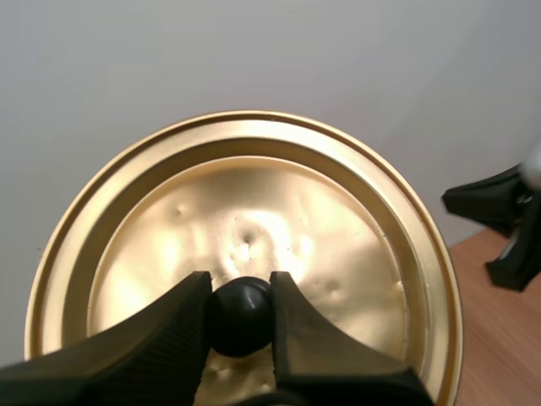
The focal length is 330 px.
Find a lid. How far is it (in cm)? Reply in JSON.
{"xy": [232, 194], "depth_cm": 15.4}
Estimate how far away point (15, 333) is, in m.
0.385
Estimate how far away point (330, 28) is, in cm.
34.5
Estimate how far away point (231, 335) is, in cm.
11.5
